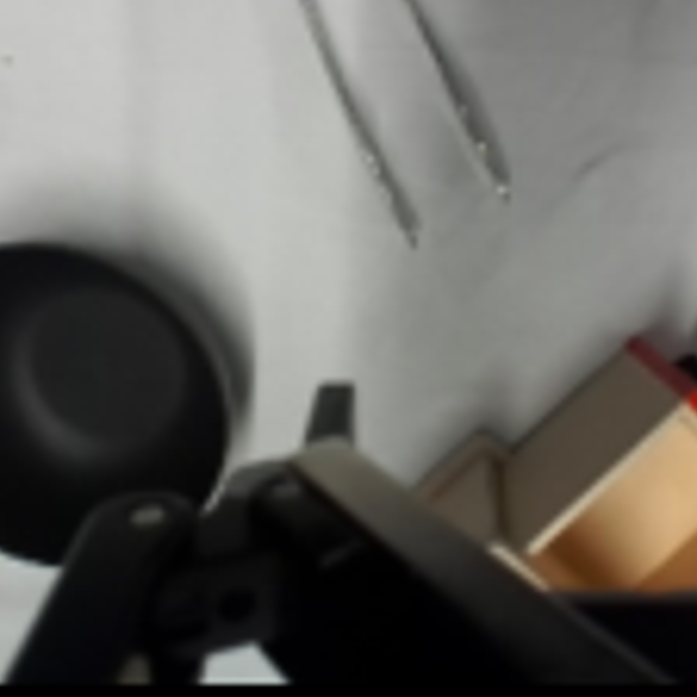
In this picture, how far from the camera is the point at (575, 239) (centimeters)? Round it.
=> 39 centimeters.
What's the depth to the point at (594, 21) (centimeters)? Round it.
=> 35 centimeters.
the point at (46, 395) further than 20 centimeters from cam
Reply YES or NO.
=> YES.
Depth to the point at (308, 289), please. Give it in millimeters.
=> 420 millimeters.
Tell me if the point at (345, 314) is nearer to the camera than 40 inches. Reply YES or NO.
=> YES.
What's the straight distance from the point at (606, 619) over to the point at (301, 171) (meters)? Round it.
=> 0.34 meters.
